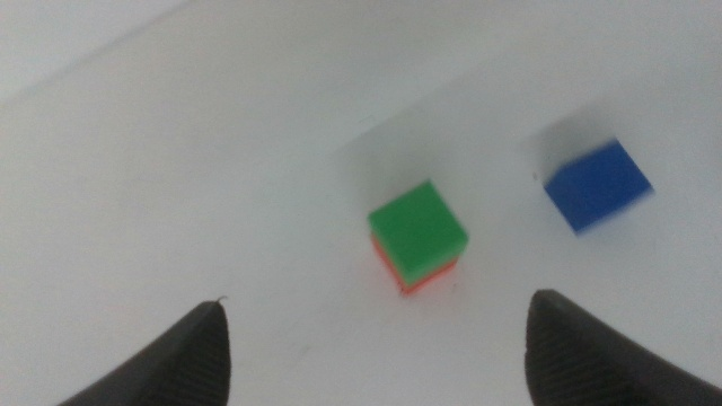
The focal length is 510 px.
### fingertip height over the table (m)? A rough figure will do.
0.30 meters

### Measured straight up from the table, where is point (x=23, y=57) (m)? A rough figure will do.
0.04 meters

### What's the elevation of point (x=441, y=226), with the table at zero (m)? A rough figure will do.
0.11 meters

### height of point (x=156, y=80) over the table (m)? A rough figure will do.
0.00 meters

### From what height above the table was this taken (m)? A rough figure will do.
0.43 meters

